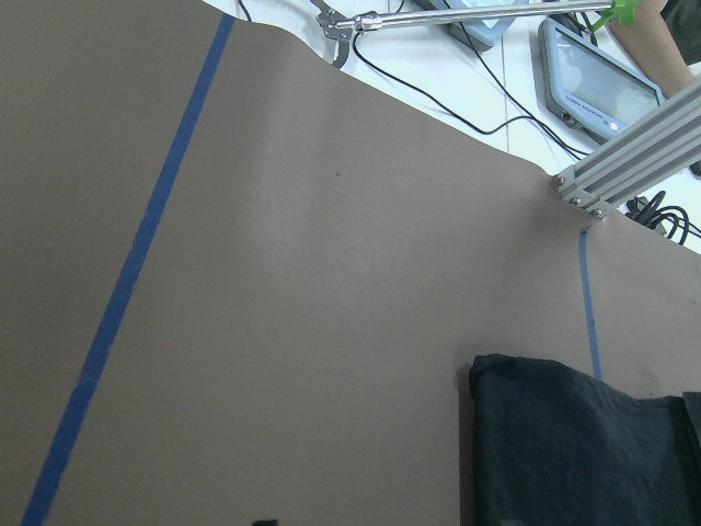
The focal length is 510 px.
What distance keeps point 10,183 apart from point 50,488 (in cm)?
17.1

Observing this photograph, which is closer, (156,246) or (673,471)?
(156,246)

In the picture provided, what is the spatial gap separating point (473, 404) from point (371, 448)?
3.83 inches

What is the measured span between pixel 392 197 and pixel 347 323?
12.8 centimetres

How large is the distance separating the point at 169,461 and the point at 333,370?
11.5cm

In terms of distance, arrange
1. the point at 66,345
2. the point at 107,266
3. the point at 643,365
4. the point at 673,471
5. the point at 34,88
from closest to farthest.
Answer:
the point at 66,345
the point at 107,266
the point at 34,88
the point at 673,471
the point at 643,365

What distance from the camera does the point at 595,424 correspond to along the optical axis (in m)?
0.403

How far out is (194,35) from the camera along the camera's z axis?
403mm

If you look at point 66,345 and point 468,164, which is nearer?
point 66,345

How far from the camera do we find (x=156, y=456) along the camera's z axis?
0.894 feet

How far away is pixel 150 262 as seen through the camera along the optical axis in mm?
313

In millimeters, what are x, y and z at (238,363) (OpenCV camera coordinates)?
(-69, 60, 314)

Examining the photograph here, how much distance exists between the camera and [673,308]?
1.852 feet

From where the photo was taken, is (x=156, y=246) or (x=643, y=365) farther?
(x=643, y=365)

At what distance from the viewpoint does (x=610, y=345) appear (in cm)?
48.8

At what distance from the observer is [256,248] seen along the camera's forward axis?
0.352 m

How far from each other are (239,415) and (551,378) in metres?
0.257

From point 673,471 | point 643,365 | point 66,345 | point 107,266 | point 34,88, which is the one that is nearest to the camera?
point 66,345

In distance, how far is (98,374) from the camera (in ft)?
0.903

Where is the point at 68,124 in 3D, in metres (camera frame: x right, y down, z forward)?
(-0.181, -0.091, 0.325)

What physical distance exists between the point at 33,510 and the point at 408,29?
0.709m

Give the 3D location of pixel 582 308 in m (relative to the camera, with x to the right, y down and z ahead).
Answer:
(0.222, 0.041, 0.490)

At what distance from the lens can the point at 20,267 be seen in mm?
278
